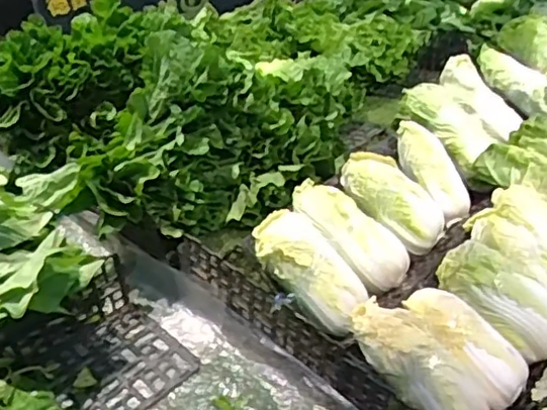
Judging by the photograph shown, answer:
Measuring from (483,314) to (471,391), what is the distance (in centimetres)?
11.6

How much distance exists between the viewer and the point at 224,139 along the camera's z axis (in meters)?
1.066

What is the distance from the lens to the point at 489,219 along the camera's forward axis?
897 millimetres

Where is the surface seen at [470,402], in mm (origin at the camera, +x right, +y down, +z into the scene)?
(227, 227, 698)

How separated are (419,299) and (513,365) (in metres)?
0.139

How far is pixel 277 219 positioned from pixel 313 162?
0.209 metres

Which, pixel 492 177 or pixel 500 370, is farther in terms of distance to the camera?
pixel 492 177

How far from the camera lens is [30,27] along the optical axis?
120.3 cm

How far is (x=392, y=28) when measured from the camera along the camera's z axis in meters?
1.469

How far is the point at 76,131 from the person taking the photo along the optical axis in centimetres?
115.0

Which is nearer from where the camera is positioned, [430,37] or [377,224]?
[377,224]

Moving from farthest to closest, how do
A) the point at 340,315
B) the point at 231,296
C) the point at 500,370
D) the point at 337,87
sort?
the point at 337,87, the point at 231,296, the point at 340,315, the point at 500,370

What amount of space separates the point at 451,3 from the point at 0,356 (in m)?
1.610

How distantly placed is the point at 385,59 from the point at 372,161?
0.574m

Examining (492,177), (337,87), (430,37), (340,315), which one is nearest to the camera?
(340,315)

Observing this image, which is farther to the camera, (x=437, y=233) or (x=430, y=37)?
(x=430, y=37)

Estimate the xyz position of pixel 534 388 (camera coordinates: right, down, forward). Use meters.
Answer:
(0.326, 0.229, 0.755)

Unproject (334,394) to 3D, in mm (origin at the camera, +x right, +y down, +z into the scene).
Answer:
(81, 254, 820)

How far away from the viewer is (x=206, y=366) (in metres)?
0.904

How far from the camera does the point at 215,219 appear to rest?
3.412ft

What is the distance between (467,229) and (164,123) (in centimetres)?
52.2

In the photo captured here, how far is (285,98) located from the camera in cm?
111.5

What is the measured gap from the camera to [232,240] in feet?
3.368
